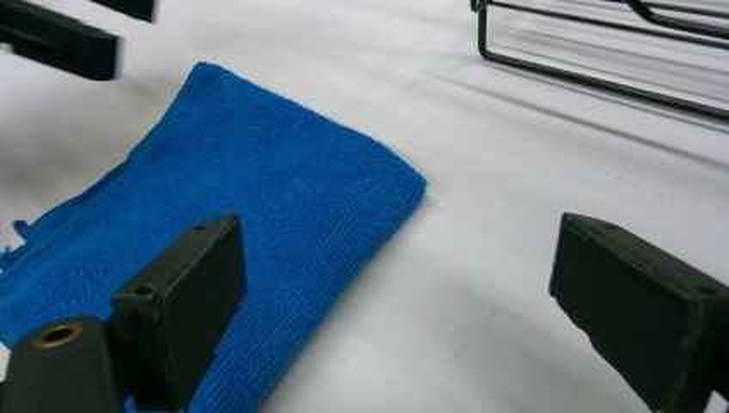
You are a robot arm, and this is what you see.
what depth is the surface at [454, 147] at
A: 4.6 inches
B: 7.2 inches
B
what depth is the surface at [513, 135] at
A: 2.9 inches
B: 4.5 inches
C: 7.1 inches
C
what depth is the surface at [95, 334] at
A: 2.3 inches
B: 3.5 inches
A
what depth is the surface at [88, 141] at
A: 9.9 inches
B: 15.2 inches
A
what depth is the surface at [19, 107] at
A: 17.4 inches
B: 11.8 inches
C: 8.0 inches
D: 5.4 inches
B
what depth is the surface at [54, 138] at
A: 4.9 inches
B: 2.3 inches
C: 1.1 inches
D: 10.4 inches
D
Find the depth of the surface at [408, 45].
A: 15.5 inches
B: 9.4 inches
C: 5.6 inches
D: 25.8 inches
B
Any idea how far the surface at [54, 138] is from the surface at [408, 45]?
A: 3.0 inches
B: 10.1 inches
C: 4.5 inches
D: 6.7 inches
B
